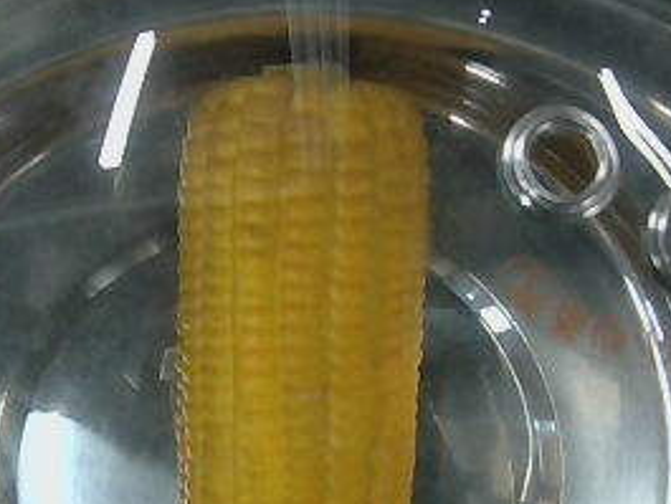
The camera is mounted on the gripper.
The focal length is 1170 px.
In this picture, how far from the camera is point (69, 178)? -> The camera sees point (69, 178) at a depth of 233mm.
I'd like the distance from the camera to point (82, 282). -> The camera is separated from point (82, 282) by 274mm.
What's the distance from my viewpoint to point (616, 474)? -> The distance from the camera to point (616, 474) is 284mm.
